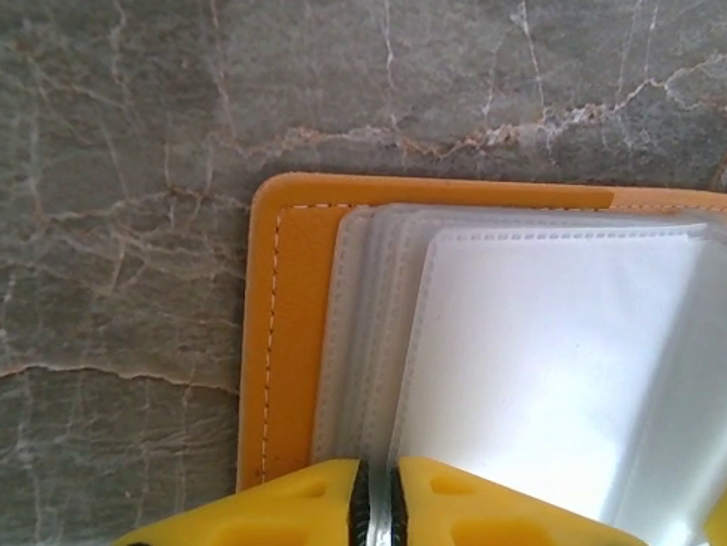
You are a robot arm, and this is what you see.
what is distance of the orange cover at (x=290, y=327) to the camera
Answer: 8.2cm
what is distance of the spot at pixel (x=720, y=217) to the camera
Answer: 10.8cm
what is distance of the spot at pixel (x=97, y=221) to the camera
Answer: 7.2cm
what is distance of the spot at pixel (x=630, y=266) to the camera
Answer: 9.7cm
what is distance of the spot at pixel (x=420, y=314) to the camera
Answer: 8.4cm
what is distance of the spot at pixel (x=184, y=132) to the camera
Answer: 7.2cm
